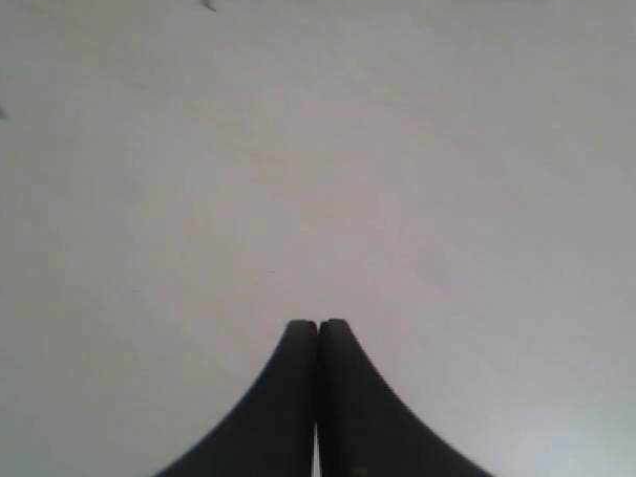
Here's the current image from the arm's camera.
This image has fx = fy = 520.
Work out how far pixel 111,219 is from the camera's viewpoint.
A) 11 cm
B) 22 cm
B) 22 cm

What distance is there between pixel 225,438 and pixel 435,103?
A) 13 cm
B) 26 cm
B) 26 cm

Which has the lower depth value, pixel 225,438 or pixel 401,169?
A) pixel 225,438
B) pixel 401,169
A) pixel 225,438

